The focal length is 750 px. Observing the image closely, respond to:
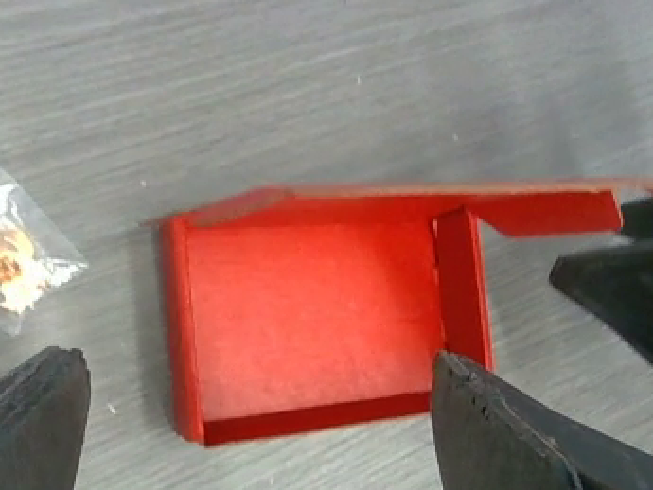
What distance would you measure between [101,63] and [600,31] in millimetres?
256

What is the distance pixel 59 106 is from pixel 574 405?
10.48 inches

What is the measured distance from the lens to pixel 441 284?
0.331 meters

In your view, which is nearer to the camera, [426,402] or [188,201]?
[188,201]

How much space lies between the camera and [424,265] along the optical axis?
330mm

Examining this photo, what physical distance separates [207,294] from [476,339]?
0.116m

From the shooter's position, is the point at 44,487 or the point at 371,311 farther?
the point at 371,311

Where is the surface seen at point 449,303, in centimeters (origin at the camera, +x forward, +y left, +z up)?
(32.9, -5.3, -2.6)

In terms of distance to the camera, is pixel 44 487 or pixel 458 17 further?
pixel 458 17

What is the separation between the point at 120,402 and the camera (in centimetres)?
26.8

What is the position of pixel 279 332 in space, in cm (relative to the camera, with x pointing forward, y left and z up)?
(29.8, 1.9, -3.5)

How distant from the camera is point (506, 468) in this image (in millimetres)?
104

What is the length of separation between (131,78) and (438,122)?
139 millimetres

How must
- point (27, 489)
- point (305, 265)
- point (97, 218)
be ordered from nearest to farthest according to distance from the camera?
point (27, 489), point (97, 218), point (305, 265)

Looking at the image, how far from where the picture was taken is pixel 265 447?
29.0cm

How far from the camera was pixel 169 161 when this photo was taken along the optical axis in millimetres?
287

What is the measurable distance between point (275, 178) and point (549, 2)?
7.01 inches

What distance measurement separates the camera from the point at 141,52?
28.8 centimetres

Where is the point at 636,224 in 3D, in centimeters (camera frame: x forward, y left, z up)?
(33.0, -13.3, 0.9)

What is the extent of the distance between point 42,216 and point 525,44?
242 millimetres

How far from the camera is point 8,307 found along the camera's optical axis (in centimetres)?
25.4

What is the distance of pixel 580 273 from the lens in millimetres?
286

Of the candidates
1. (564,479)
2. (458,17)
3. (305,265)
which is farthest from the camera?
(458,17)
